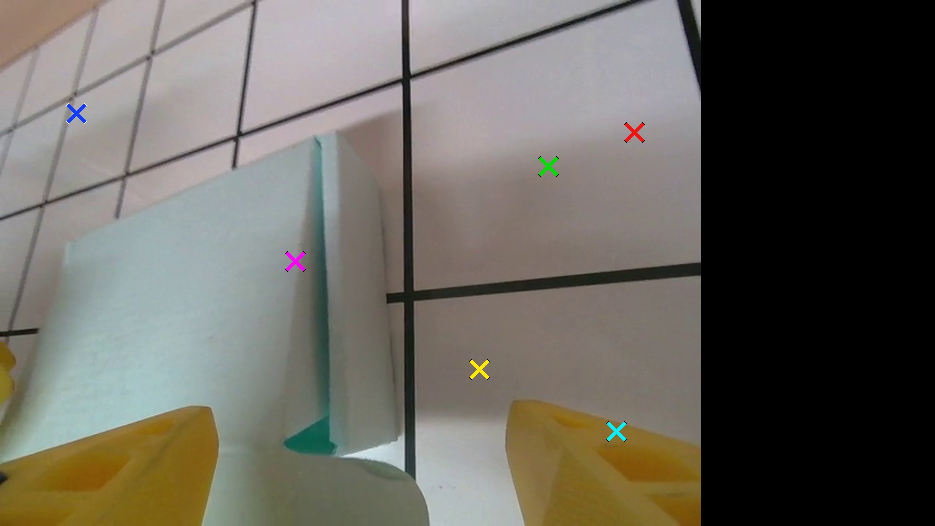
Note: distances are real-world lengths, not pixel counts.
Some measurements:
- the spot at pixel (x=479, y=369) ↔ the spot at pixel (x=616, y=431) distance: 3in
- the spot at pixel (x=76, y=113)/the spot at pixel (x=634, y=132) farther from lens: the spot at pixel (x=76, y=113)
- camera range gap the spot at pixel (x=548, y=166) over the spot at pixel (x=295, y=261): 1in
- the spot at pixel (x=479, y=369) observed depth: 6in
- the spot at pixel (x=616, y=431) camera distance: 3in
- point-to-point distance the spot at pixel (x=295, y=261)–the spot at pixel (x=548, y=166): 4in
